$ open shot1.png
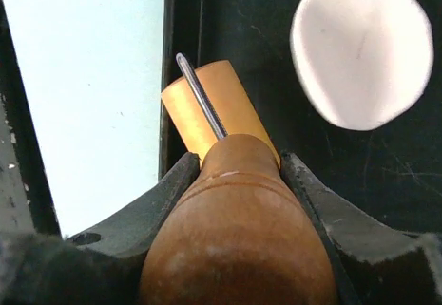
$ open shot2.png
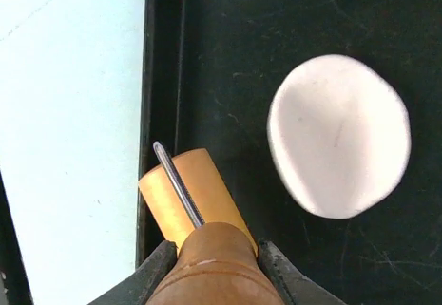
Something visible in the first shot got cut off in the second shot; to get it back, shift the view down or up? Down.
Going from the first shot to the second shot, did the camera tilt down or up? Up.
